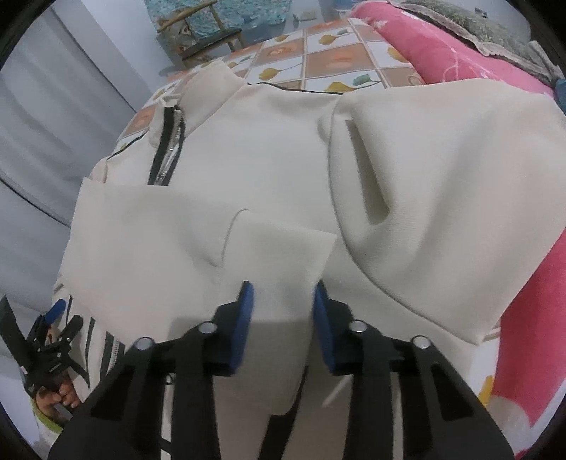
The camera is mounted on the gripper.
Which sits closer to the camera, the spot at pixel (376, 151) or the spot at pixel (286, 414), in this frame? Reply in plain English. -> The spot at pixel (286, 414), I think.
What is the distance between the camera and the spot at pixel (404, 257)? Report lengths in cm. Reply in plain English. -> Depth: 9.9 cm.
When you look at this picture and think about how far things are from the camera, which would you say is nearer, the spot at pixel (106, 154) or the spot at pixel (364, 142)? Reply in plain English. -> The spot at pixel (364, 142) is nearer.
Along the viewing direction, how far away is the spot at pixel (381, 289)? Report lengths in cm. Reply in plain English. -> Maybe 10.1 cm.
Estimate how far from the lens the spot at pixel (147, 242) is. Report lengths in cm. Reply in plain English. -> 17.1 cm or so.
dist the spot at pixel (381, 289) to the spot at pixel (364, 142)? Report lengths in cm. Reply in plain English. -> It comes to 9.8 cm.
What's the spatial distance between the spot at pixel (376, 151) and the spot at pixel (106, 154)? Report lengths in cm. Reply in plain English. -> Around 163.3 cm.
